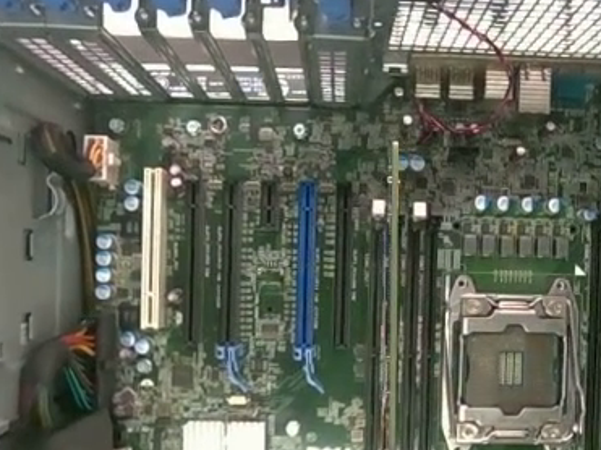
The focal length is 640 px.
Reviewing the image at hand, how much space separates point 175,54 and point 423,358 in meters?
0.199

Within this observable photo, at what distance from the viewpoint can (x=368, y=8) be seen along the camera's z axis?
0.826 ft

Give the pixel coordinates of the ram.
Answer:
[394, 292]

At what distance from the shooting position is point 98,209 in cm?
36.4

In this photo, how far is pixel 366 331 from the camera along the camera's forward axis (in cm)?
34.8

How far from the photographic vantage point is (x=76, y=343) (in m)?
0.322

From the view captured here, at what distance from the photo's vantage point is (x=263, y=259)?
0.357 meters

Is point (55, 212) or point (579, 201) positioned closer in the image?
point (55, 212)

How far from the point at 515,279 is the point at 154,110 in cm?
22.2

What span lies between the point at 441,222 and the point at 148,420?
0.638ft

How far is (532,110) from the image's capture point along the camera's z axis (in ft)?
1.064

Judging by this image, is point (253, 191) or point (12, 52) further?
point (253, 191)

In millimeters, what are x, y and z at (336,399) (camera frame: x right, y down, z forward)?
(20, 97, 349)

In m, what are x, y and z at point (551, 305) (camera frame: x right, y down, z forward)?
(0.140, 0.044, 0.341)

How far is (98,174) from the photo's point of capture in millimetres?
341

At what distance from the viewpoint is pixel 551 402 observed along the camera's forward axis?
1.113 ft

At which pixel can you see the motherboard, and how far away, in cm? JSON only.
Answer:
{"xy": [264, 309], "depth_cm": 35.5}

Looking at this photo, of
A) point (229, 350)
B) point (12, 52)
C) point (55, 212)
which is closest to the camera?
point (12, 52)

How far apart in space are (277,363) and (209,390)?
0.041 metres
